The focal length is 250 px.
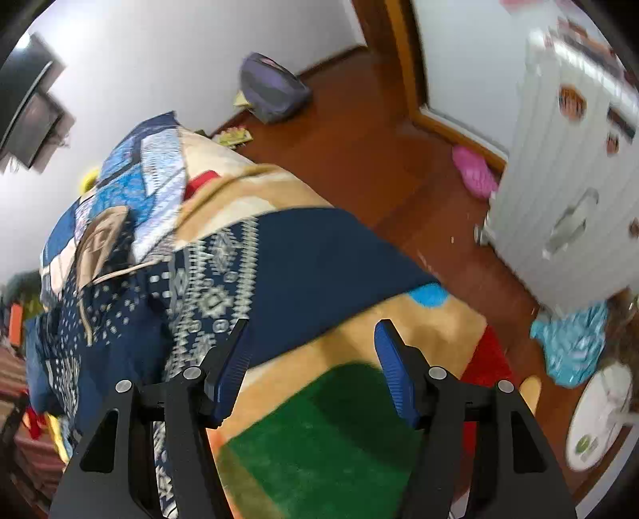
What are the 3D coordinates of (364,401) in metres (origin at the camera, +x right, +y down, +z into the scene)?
(0.033, 0.088, 0.138)

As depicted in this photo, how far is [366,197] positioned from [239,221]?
665 millimetres

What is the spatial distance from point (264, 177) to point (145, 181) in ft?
1.210

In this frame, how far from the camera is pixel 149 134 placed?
1.771 feet

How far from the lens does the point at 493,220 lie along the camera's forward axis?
494 millimetres

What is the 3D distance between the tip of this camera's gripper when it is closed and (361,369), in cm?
5.2

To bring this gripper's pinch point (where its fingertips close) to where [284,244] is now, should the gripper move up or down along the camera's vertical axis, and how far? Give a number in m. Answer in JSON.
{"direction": "up", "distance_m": 0.055}

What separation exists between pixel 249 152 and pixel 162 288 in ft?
3.792

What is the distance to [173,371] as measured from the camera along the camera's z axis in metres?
0.191

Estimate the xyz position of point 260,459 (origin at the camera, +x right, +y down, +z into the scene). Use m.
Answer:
(-0.036, 0.140, 0.133)

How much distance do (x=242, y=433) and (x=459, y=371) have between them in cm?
16.6

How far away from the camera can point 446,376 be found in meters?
0.067

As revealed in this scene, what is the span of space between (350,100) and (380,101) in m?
0.173

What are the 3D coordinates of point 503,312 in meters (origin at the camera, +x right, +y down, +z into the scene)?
(0.531, 0.134, 0.524)

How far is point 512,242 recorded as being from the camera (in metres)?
0.471

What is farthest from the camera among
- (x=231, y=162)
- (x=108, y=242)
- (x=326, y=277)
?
(x=231, y=162)

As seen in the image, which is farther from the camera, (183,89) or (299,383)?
(183,89)

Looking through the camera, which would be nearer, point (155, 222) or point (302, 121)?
point (155, 222)

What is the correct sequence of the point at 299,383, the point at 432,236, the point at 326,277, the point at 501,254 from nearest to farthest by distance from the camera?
the point at 299,383
the point at 326,277
the point at 501,254
the point at 432,236

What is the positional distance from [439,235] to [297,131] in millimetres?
869

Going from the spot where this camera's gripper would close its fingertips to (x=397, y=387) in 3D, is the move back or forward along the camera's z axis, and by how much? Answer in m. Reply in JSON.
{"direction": "back", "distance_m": 0.052}

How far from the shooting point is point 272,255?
223mm

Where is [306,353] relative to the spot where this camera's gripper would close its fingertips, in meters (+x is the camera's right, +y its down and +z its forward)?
(-0.005, 0.028, 0.040)

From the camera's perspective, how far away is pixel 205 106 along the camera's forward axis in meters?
1.169

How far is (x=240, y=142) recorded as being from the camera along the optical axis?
1249 millimetres

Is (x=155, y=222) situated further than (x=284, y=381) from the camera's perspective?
Yes

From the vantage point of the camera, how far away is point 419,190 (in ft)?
2.511
